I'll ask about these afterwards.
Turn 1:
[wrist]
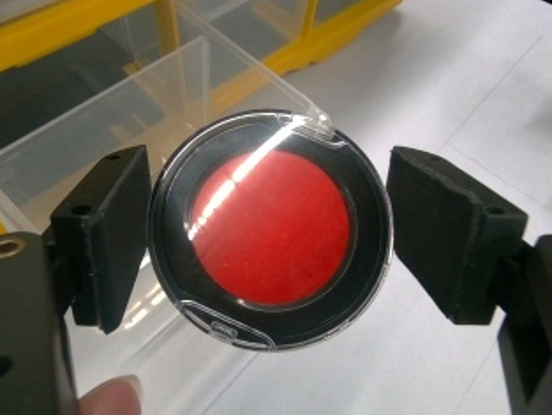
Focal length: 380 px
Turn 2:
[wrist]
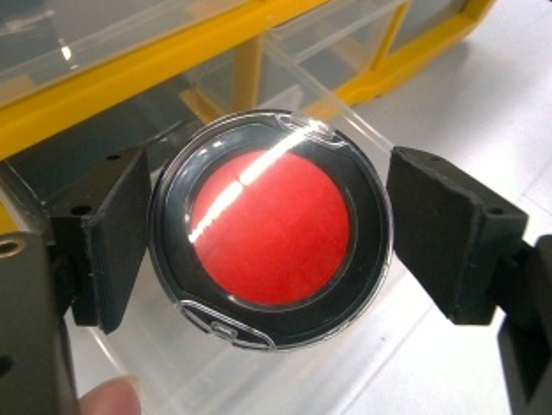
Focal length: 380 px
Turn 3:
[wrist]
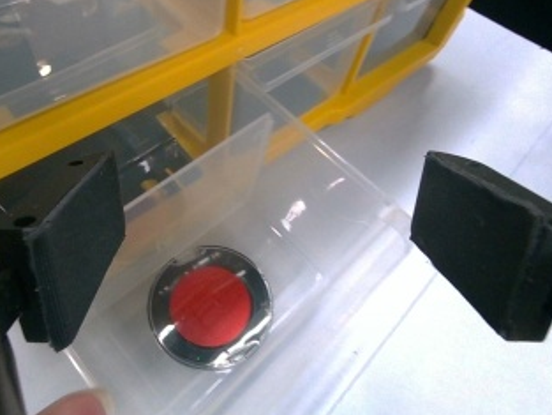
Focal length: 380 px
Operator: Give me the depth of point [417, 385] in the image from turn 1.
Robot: ~20.9 cm
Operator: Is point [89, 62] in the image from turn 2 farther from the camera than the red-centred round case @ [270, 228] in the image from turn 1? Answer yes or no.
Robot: yes
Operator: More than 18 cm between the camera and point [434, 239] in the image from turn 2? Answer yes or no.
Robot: no
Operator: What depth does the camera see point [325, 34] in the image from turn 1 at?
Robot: ~31.1 cm
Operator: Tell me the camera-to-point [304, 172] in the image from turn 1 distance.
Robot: ~9.3 cm
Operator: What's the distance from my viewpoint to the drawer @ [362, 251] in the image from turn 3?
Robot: ~25.8 cm
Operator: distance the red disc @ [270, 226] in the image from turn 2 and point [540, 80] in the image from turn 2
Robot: ~36.4 cm
